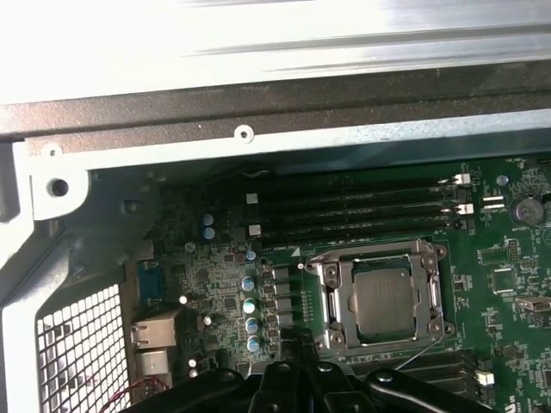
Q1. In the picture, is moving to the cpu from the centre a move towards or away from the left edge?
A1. Away from

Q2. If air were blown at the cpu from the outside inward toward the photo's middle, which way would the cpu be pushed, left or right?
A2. Left

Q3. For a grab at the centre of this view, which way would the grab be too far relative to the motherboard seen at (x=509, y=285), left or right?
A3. Left

